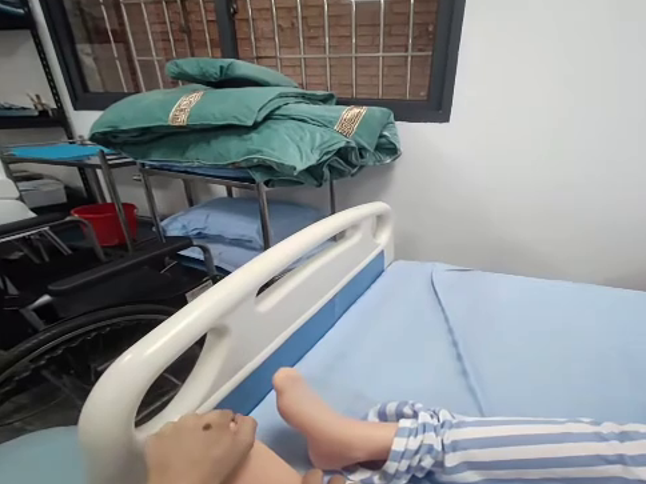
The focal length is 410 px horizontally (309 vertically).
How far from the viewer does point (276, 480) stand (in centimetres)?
42.8

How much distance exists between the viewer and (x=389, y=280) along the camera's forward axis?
102.3cm

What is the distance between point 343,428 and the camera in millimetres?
499

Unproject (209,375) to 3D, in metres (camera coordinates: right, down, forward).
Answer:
(-0.135, 0.218, 0.536)

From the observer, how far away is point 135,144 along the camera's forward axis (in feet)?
5.10

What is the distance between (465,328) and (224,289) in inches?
20.24

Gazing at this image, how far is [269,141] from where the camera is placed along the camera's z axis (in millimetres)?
1113

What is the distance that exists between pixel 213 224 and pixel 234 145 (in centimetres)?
55.1

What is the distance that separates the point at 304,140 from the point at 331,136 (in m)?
0.09

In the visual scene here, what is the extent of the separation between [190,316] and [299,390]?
6.79 inches

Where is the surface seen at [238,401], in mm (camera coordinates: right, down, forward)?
(-111, 290, 591)

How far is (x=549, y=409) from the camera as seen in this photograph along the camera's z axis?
1.956ft

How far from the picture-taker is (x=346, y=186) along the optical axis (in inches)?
62.62

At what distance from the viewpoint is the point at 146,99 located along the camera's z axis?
4.533ft

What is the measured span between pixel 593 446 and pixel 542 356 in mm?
298

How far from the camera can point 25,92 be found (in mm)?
2312

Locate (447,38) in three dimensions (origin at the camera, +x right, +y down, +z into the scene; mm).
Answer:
(401, -850, 1267)
